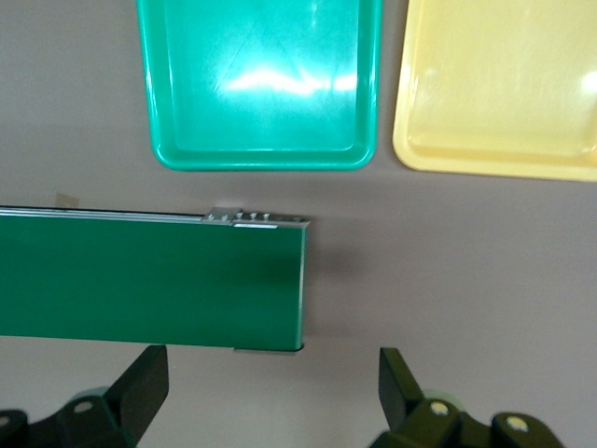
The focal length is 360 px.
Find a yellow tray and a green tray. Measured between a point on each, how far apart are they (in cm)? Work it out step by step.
Yellow tray: pixel (498, 88), depth: about 40.0 cm
Green tray: pixel (259, 84), depth: about 40.7 cm
Gap across the image: about 26.8 cm
Depth gap = 40.7 - 40.0 = 0.7 cm
Distance = sqrt(gap across the image^2 + depth gap^2) = sqrt(26.8^2 + 0.7^2) = 26.8 cm
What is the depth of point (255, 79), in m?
0.406
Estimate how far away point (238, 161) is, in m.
0.412
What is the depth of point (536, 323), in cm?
47.8
